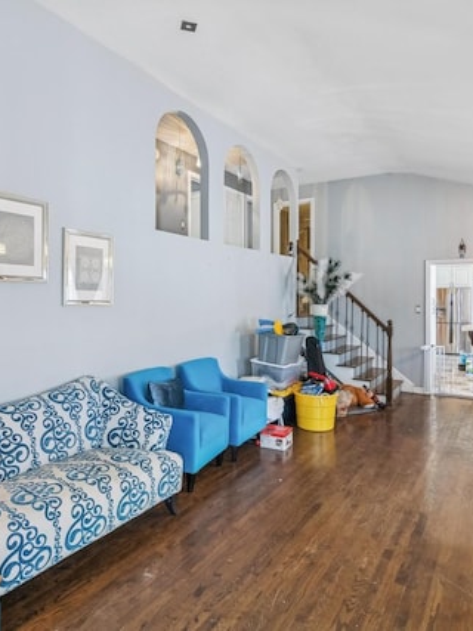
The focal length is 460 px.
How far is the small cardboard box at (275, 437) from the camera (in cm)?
443.8
